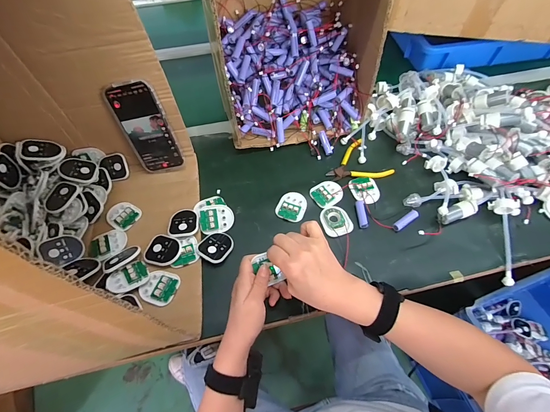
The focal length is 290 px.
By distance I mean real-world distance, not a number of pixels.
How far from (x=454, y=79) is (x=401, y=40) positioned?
0.612 ft

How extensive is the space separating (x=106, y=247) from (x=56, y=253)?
6.7 centimetres

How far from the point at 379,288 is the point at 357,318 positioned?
4.5cm

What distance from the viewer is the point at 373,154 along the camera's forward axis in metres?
0.583

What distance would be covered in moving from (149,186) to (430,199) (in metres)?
0.514

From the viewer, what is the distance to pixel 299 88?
593 mm

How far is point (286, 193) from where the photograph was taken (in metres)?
0.548

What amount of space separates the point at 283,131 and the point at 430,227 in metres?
0.326

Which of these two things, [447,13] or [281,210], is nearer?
[281,210]

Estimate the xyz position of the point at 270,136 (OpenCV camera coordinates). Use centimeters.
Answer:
(-0.9, -14.3, 59.3)

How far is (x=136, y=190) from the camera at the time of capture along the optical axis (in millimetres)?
542

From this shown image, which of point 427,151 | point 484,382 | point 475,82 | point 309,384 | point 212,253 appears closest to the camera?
point 484,382

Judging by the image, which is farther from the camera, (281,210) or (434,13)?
(434,13)

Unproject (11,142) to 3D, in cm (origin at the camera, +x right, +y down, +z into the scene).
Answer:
(-45.5, -11.0, 50.0)

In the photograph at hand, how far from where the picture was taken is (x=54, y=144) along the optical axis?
1.670 ft

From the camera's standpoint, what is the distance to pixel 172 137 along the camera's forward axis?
1.711 ft

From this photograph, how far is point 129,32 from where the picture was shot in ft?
1.321

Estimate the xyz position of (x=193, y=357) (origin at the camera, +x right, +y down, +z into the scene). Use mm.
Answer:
(-177, 329, 627)

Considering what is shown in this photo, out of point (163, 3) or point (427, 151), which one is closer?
point (427, 151)

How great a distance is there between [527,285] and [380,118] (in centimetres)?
74.4

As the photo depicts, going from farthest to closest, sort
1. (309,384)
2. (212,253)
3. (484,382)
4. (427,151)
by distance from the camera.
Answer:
(309,384)
(427,151)
(212,253)
(484,382)

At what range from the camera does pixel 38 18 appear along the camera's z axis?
1.233 ft

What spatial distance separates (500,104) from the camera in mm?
540
